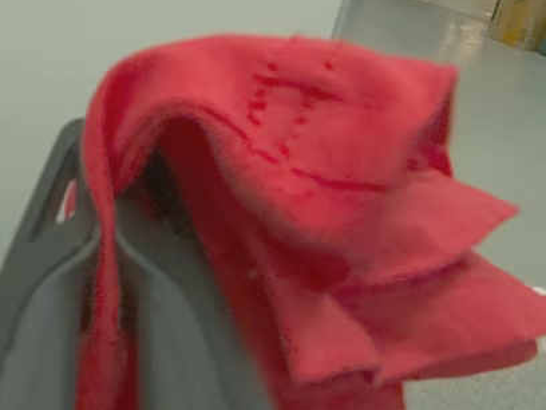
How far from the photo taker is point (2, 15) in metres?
0.602

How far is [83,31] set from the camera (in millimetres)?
701

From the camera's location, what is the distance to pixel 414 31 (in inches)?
127.59

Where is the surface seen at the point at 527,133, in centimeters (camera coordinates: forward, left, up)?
(226.7, -76.3, 23.5)

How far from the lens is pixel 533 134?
7.477 ft

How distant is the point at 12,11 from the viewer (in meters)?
0.611

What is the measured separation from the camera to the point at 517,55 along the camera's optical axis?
3.210 m

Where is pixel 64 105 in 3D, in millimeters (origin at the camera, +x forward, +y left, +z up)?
(726, 235, 113)

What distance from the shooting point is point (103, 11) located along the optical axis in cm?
71.2

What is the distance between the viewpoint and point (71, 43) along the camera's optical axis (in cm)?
69.5

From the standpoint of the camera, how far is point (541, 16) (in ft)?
10.781
